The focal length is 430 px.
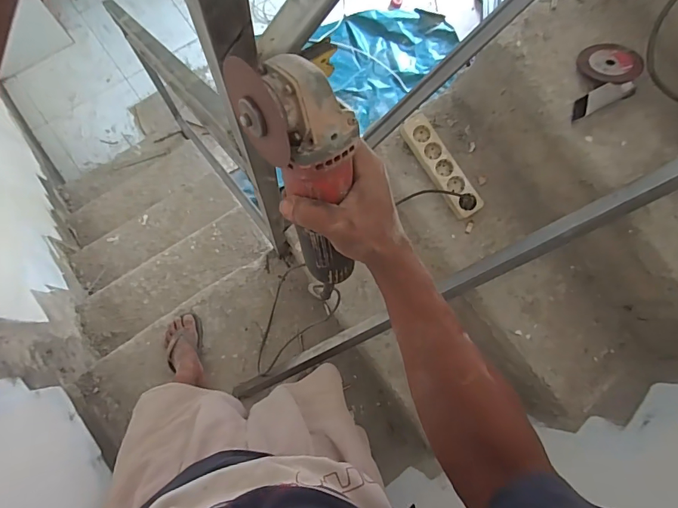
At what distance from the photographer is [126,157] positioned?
7.779ft

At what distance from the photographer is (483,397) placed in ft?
1.219

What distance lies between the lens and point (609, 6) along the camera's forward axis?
2.596 feet

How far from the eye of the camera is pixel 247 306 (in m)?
1.374

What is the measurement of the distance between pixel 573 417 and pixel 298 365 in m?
0.663

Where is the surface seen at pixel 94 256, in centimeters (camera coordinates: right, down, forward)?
(-107.9, 1.2, 187.8)

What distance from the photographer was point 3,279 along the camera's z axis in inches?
48.83

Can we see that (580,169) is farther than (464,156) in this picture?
No

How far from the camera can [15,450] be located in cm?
85.6

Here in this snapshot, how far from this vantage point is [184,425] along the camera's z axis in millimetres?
597

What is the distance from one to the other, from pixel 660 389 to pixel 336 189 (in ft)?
2.638

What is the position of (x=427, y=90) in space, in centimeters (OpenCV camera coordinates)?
(16.6, -30.7, 79.9)

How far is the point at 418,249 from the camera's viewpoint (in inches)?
41.19

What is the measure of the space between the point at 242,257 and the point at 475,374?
4.474 feet

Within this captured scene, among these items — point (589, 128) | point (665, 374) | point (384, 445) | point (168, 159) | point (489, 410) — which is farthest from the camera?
point (168, 159)

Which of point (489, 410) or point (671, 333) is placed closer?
point (489, 410)

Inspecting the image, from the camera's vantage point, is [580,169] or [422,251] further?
[422,251]

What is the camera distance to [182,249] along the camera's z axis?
5.382ft

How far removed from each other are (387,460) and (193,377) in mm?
611

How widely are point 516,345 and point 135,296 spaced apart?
1.342 metres

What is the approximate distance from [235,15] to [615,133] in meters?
0.742

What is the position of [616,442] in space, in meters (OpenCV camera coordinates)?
(0.477, 0.324, 0.729)

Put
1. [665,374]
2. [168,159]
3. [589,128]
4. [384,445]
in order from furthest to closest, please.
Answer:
[168,159]
[384,445]
[665,374]
[589,128]
